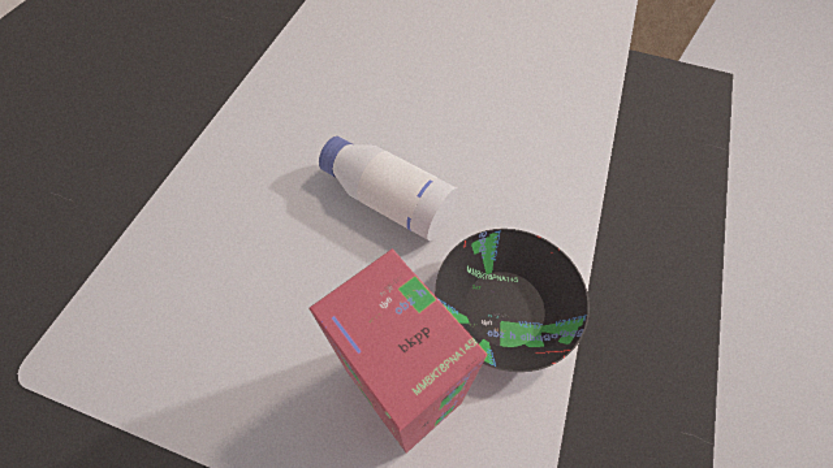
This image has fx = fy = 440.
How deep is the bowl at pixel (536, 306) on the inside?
1.0 inches.
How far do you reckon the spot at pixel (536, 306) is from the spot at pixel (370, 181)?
5.8 inches.
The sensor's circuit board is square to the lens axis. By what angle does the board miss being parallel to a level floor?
30°.
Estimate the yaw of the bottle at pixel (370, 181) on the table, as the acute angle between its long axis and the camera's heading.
57°.
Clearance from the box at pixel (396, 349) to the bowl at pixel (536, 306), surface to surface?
0.6 inches.
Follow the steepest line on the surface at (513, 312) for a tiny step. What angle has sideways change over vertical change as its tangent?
90°.
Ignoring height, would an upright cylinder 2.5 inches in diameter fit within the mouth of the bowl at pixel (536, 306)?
Yep.
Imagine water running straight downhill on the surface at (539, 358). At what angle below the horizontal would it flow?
51°.
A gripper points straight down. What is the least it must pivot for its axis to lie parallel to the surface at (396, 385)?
90°.
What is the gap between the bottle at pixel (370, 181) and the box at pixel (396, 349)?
2.5 inches.
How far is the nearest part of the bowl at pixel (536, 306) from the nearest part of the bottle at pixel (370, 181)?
0.8 inches.
